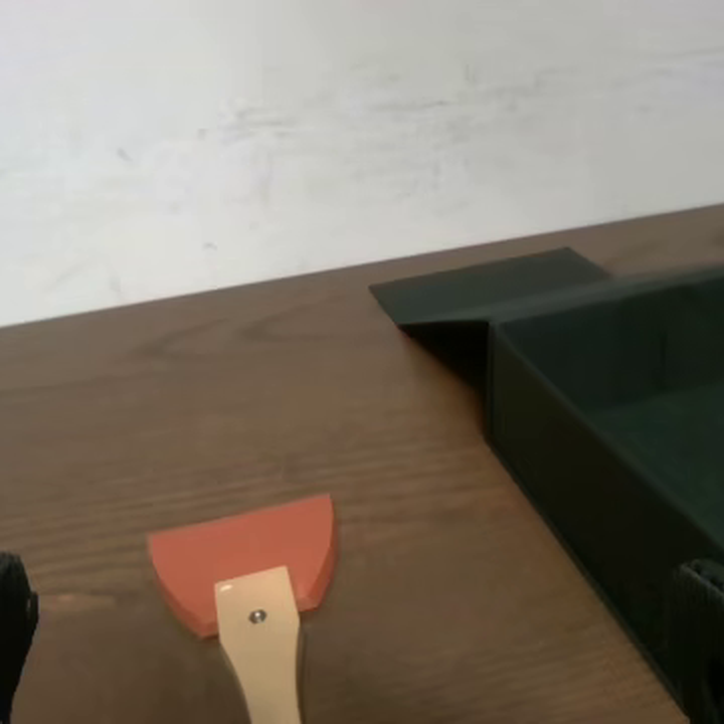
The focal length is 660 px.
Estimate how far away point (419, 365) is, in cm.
46.8
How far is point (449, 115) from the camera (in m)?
0.561
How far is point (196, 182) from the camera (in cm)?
54.4
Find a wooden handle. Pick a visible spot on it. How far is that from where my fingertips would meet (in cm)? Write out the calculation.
Where the fingertips would meet: pixel (344, 594), depth: about 9.5 cm
Wooden handle: pixel (258, 622), depth: about 27.4 cm
Ahead = object depth - fingertip depth = 27.4 - 9.5 = 17.9 cm
Right of the fingertips: about -3.8 cm
Down from the fingertips: about 7.5 cm
Total distance = sqrt(ahead^2 + right^2 + down^2) = sqrt(17.9^2 + (-3.8)^2 + 7.5^2) = 19.8 cm
